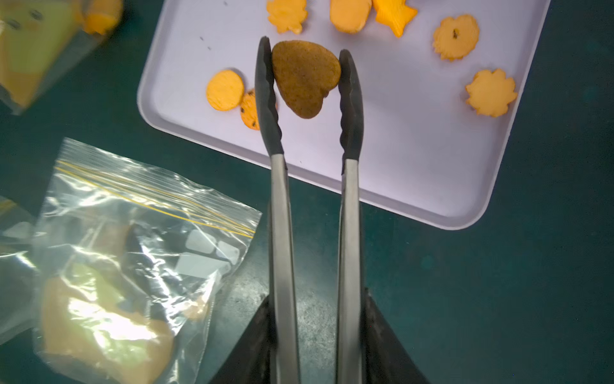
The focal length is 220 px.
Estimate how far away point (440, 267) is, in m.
0.214
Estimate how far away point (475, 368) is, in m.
0.208
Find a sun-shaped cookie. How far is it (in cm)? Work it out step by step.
Pixel: (491, 92)
Opposite edges: (473, 78), (507, 106)
Size in pixels = √((507 - 473)² + (106 - 78)²) = 44 px
Actual size ≈ 4.1 cm
Depth = focal length · actual size / size in pixels = 220 · 4.1 / 44 = 20.5 cm
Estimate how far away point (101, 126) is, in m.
0.258
